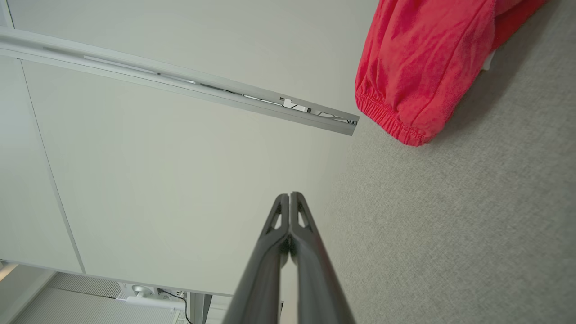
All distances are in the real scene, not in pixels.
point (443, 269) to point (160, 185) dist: 884mm
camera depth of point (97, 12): 552mm
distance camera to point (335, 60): 622mm
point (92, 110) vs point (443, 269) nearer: point (443, 269)
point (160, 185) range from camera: 820mm
